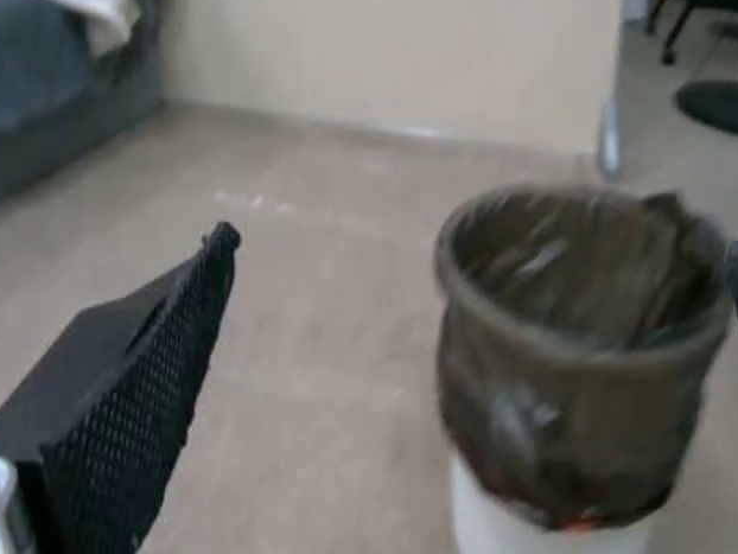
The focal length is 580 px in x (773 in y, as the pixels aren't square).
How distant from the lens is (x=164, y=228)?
1109 millimetres

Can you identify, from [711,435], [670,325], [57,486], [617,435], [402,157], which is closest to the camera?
[57,486]

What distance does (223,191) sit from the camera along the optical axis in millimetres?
1224

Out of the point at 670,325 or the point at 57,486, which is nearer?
the point at 57,486

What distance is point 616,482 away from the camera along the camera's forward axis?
424 mm

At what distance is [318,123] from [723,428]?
3.675 feet

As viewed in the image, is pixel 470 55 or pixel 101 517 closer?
pixel 101 517

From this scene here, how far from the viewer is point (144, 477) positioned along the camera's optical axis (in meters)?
0.09

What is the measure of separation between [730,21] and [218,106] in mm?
2663

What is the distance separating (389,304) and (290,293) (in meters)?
0.16

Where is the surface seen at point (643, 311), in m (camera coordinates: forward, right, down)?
(0.551, 0.277, 0.026)

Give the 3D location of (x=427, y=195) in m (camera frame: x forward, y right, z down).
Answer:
(1.230, 0.129, -0.132)

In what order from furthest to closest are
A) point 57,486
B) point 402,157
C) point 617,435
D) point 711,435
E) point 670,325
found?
1. point 402,157
2. point 711,435
3. point 670,325
4. point 617,435
5. point 57,486

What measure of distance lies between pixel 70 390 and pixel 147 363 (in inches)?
0.41

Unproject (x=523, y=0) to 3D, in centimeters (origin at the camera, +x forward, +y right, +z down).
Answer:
(132.5, 36.9, -49.4)

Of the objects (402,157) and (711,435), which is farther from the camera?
(402,157)

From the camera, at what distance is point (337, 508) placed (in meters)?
0.63

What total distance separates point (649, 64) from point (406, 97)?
1.20 m

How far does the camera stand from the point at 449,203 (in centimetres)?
120.0

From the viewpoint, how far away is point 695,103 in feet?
5.41

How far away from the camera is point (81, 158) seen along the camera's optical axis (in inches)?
53.04

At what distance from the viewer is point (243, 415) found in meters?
0.74

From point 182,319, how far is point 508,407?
0.36 m
